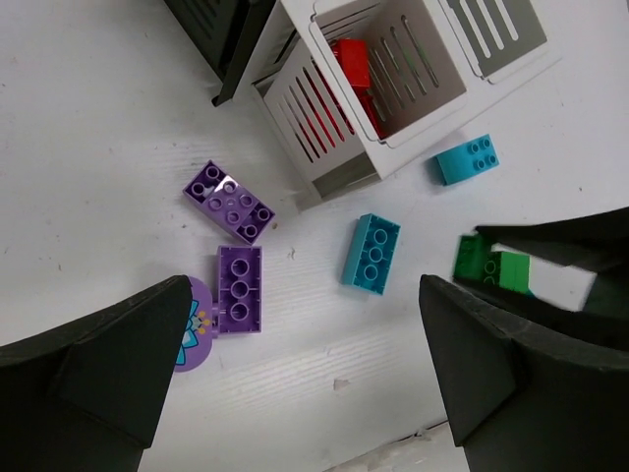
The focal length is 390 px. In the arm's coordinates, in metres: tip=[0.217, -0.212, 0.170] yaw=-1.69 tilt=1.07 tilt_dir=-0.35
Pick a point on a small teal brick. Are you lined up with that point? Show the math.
Small teal brick: pixel (368, 265)
Going straight down, the gripper lands at: (234, 288)
Gap right in the image: about 0.110 m
Gap up in the image: about 0.019 m
Image right, in the arm's axes = (cos(yaw), sin(yaw)) = (cos(-1.69), sin(-1.69)) = (-0.119, -0.993)
Image up, in the arm's axes = (-sin(yaw), cos(yaw)) = (0.993, -0.119)
Move = gap right * image right + gap up * image up = 0.110 * (-0.119, -0.993) + 0.019 * (0.993, -0.119) = (0.006, -0.111) m
Goal = tip + move = (0.217, -0.212) + (0.006, -0.111) = (0.223, -0.323) m
Length of the move = sqrt(0.006^2 + (-0.111)^2) = 0.111 m
Lined up (within 0.02 m)? 0.111 >= 0.02, so no
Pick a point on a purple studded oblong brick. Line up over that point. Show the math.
Purple studded oblong brick: pixel (226, 202)
Going straight down, the gripper lands at: (234, 288)
Gap right in the image: about -0.008 m
Gap up in the image: about 0.062 m
Image right, in the arm's axes = (cos(yaw), sin(yaw)) = (cos(-1.69), sin(-1.69)) = (-0.119, -0.993)
Image up, in the arm's axes = (-sin(yaw), cos(yaw)) = (0.993, -0.119)
Move = gap right * image right + gap up * image up = -0.008 * (-0.119, -0.993) + 0.062 * (0.993, -0.119) = (0.063, 0.001) m
Goal = tip + move = (0.217, -0.212) + (0.063, 0.001) = (0.280, -0.211) m
Length of the move = sqrt(0.063^2 + 0.001^2) = 0.063 m
Lined up already (within 0.02 m)? 0.063 >= 0.02, so no
